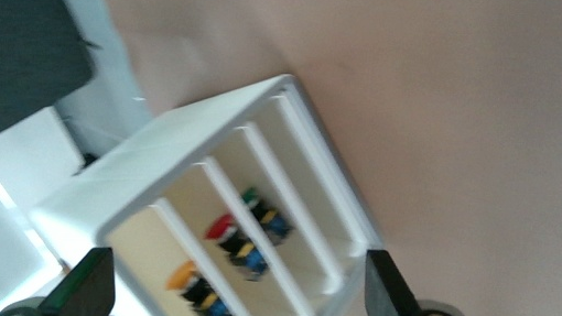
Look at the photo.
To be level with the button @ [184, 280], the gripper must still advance 27 cm.
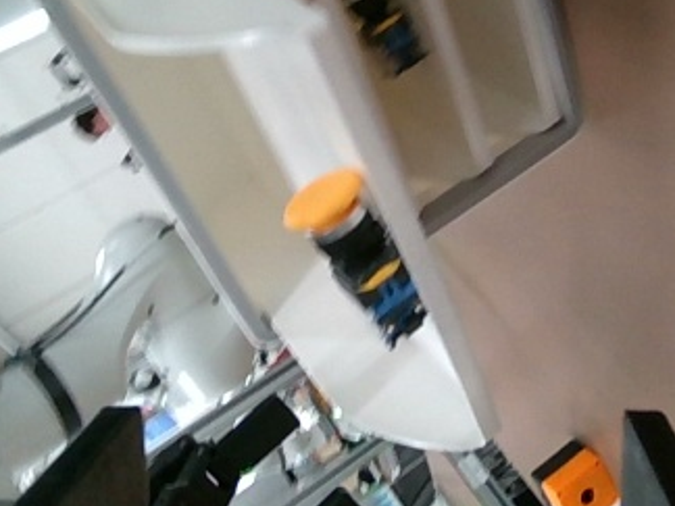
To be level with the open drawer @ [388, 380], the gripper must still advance 35 cm.
